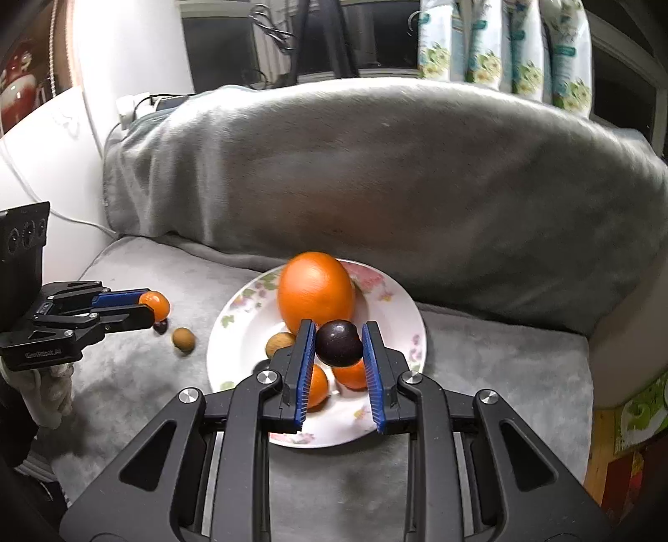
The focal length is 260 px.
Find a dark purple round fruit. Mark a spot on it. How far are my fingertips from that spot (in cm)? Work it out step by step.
Where the fingertips would meet: pixel (338, 333), depth ≈ 12.9 cm
Dark purple round fruit: pixel (337, 339), depth ≈ 11.6 cm
Ahead = object depth − fingertip depth = 11.6 − 12.9 = -1.3 cm
Right of the fingertips ≈ 0.0 cm
Down from the fingertips ≈ -0.1 cm
Straight-line distance = √(ahead² + right² + down²) = √((-1.3)² + 0.0² + (-0.1)²) = 1.3 cm
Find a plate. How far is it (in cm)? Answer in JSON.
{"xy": [249, 319], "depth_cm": 23.0}
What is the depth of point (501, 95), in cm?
11.7
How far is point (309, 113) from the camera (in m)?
0.17
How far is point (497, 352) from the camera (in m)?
0.19
